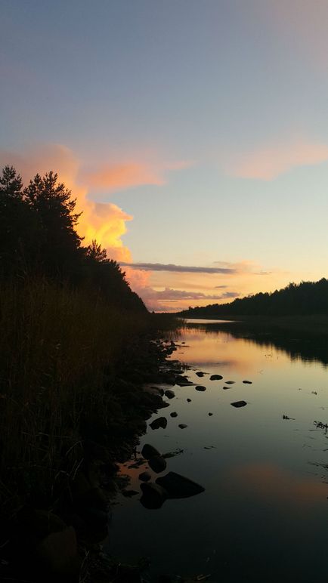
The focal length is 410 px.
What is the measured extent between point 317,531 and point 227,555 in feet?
4.59

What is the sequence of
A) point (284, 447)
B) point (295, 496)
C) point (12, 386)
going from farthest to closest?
point (284, 447), point (295, 496), point (12, 386)

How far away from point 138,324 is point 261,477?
30.8 meters

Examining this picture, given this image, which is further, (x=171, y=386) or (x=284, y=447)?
(x=171, y=386)

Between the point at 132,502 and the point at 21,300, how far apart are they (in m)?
3.46

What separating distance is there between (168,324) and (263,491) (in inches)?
2276

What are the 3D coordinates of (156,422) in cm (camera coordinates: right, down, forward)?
(-20, 332, 1041)

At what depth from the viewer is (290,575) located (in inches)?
182

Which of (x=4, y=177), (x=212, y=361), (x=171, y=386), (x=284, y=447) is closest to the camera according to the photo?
(x=284, y=447)

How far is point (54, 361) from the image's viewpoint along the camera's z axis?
5820 millimetres

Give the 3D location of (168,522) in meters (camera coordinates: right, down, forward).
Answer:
(0.06, 3.19, 5.68)

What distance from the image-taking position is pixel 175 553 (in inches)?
194

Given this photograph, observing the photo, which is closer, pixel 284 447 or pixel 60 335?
pixel 60 335

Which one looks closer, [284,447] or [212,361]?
[284,447]

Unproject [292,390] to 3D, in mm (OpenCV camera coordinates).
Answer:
(4870, 3750, 15633)

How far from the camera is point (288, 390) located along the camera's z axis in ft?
50.9

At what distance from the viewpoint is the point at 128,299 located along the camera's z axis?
72312 millimetres

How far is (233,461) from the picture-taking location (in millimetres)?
8016

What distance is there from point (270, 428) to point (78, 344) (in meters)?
5.34

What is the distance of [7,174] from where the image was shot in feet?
133

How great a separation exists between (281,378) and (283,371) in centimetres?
234

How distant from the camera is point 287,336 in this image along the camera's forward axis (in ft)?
169

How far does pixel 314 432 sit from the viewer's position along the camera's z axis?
32.6ft
